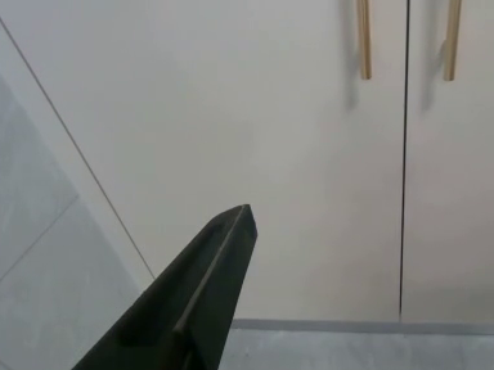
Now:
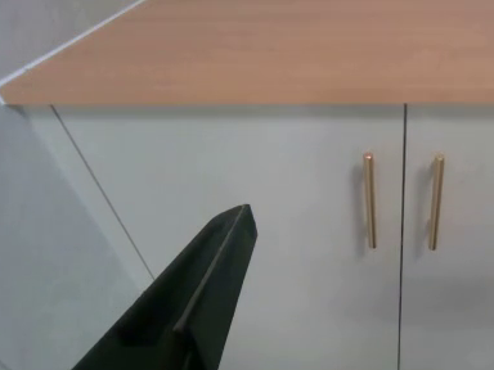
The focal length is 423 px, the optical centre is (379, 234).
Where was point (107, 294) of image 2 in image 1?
[15, 167]
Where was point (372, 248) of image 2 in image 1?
[366, 97]
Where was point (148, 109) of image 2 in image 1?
out of view
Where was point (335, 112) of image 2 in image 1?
out of view
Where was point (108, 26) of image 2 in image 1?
out of view
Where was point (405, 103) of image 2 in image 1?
out of view
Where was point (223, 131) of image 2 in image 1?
out of view
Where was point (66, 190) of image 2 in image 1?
out of view
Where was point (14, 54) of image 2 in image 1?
out of view
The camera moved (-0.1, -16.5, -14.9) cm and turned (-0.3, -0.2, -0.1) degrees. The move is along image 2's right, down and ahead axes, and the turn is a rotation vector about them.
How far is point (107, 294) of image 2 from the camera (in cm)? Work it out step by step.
In image 1: (15, 167)
Lens distortion: small
Without the rotation = (15, 167) rotated by (0.3, 0.2, 0.1) degrees = (17, 164)
Disparity in y = 164 − 294 = -130 px
Pixels from centre = 164 − 234 = -70 px
Depth = (focal length × move down − pixels from centre × move ahead) / disparity = (423 × (-16.5) − (-70) × (-14.9)) / (-130) = (-6979.5 − 1043) / (-130) = -8022.5 / (-130) = 61.7 cm
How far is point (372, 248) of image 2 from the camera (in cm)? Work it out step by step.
In image 1: (366, 97)
Lens distortion: small
Without the rotation = (366, 97) rotated by (0.3, 0.2, 0.1) degrees = (368, 95)
Disparity in y = 95 − 248 = -153 px
Pixels from centre = 95 − 234 = -139 px
Depth = (focal length × move down − pixels from centre × move ahead) / disparity = (423 × (-16.5) − (-139) × (-14.9)) / (-153) = (-6979.5 − 2071.1) / (-153) = -9050.6 / (-153) = 59.2 cm
